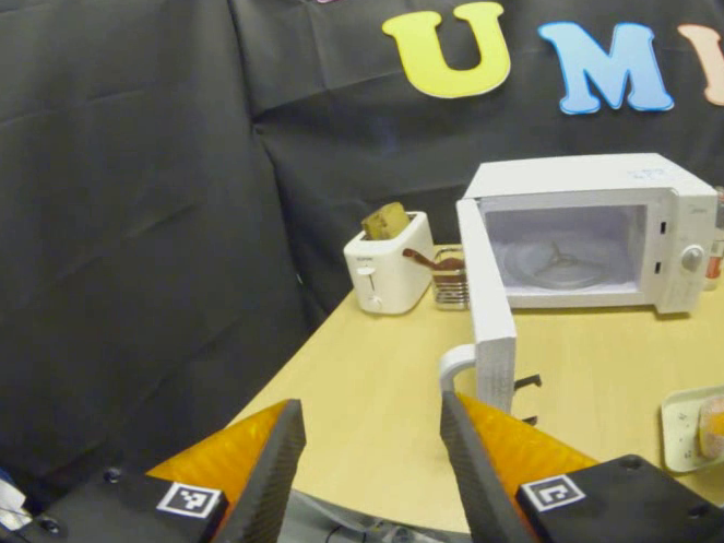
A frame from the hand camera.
From the surface at 532,148 to the surface at 90,191 it is 115 centimetres.
The vector from the surface at 448,325 to the surface at 434,450 has a length of 32 centimetres.
The direct distance between the surface at 122,426 and the surface at 265,247 works out to 73 centimetres.
From where the picture was taken, the surface at 434,450 is about 41 centimetres away.
The surface at 532,148 sits 87 centimetres from the camera.
Seen from the camera, the surface at 448,325 lies at a depth of 68 centimetres.
By my estimate, the surface at 265,247 is 105 centimetres from the camera.
The depth of the surface at 364,151 exceeds that of the surface at 122,426 by 40 centimetres.
